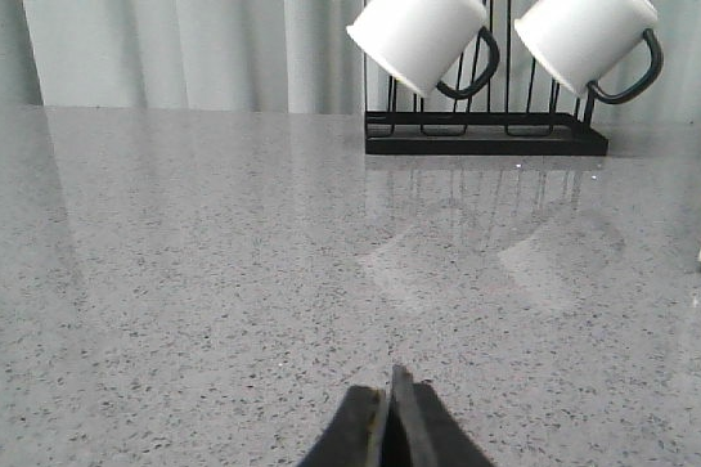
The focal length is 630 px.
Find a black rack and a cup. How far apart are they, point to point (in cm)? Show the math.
Black rack: pixel (470, 128), depth ≈ 68.8 cm
Cup: pixel (579, 39), depth ≈ 51.9 cm
Offset in the image plane ≈ 7.4 cm
Depth offset = 68.8 - 51.9 = 16.9 cm
Total distance = √(offset in the image plane² + depth offset²) = √(7.4² + 16.9²) = 18.4 cm
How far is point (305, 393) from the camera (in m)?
0.25
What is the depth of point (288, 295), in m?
0.33
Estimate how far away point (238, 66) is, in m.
0.73
